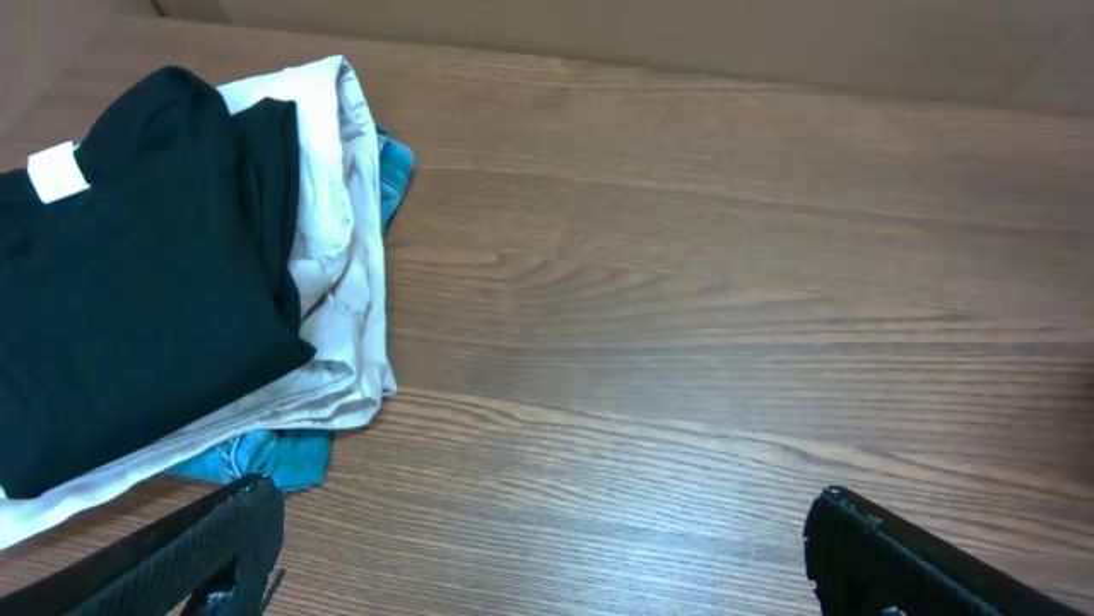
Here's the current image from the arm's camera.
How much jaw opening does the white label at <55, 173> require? The white label at <55, 173>: about 0.029 m.
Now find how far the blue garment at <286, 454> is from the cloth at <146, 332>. Best guess: 0.107 m.
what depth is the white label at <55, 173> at Depth: 0.334 m.
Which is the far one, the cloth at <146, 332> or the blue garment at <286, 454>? The blue garment is deeper.
